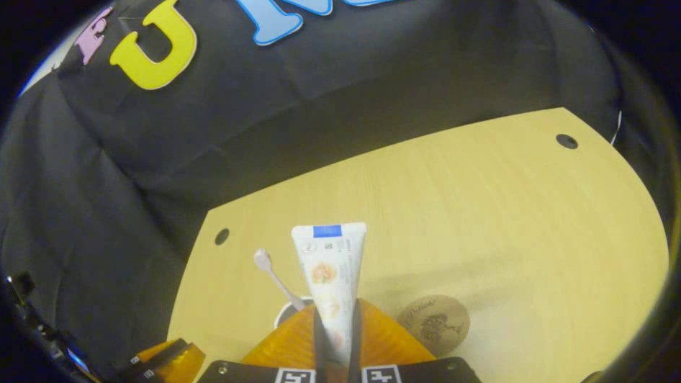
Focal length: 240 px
> The toothpaste at [329, 272] or the spot at pixel [423, 295], which one's closer?
the toothpaste at [329, 272]
> Is the spot at pixel [438, 183] nearer the camera than the spot at pixel [460, 299], or is it the reverse?
the spot at pixel [460, 299]
> what is distance of the spot at pixel [164, 246] to the camera
Round it.
about 72 cm
> Compute the depth of the spot at pixel [308, 153] in camera coordinates. Round it.
about 58 cm
> Ranking the spot at pixel [447, 235] and the spot at pixel [177, 243] by distance from the camera, which comes out farther?
the spot at pixel [177, 243]
> Find the real distance, not the image one, between the toothpaste at [329, 272] and the spot at pixel [177, 243]. Round it.
about 98 cm
